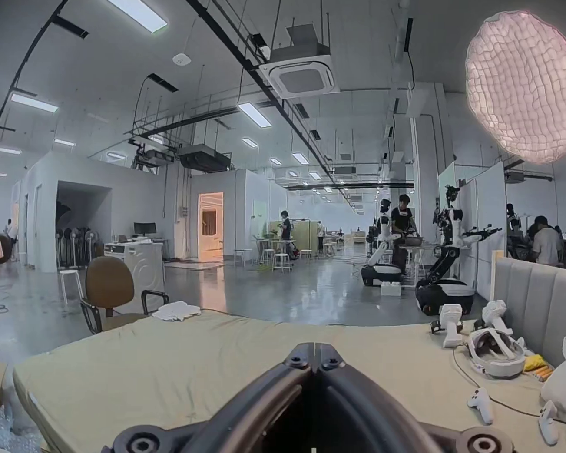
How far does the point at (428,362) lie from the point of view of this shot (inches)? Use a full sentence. The z-distance from the camera to the point at (428,362) is 28.3 in.
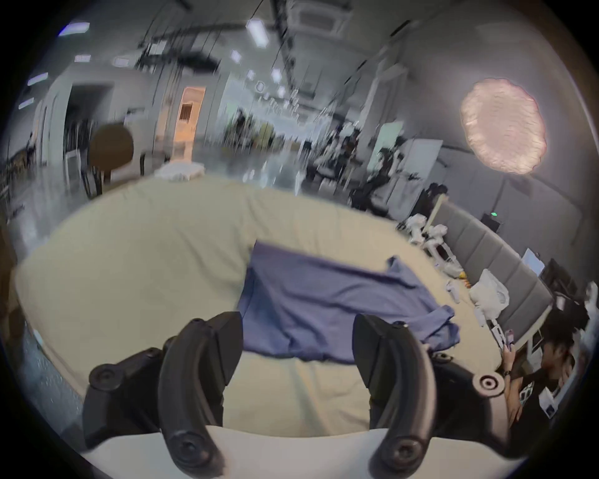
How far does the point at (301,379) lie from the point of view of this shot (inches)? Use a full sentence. The z-distance from the camera to the point at (301,379) is 8.6 in.
